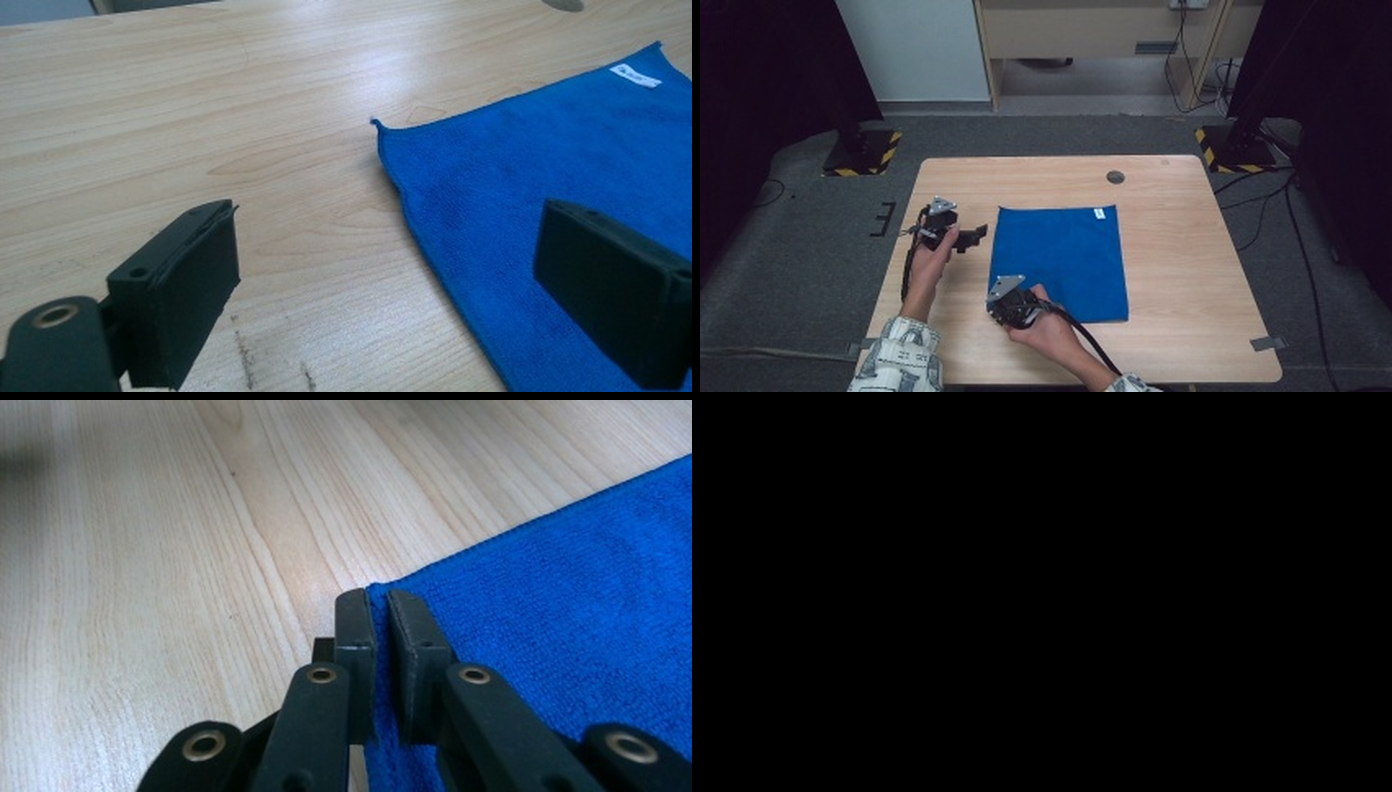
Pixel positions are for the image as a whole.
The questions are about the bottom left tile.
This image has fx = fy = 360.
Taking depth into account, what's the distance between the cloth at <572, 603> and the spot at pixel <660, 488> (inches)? The Euclidean distance from the cloth at <572, 603> to the spot at pixel <660, 488> measures 3.3 in.
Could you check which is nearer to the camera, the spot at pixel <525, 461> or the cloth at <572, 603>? Comparing the spot at pixel <525, 461> and the cloth at <572, 603>, the smaller distance from the camera belongs to the cloth at <572, 603>.
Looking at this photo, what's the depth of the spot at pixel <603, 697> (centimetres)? The spot at pixel <603, 697> lies at roughly 8.8 cm from the camera.
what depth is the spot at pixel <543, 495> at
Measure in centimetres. From the viewpoint of this photo, the spot at pixel <543, 495> is 14.5 cm away.
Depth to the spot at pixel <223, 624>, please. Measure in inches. The spot at pixel <223, 624> lies at roughly 4.7 in from the camera.
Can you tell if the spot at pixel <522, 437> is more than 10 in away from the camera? no
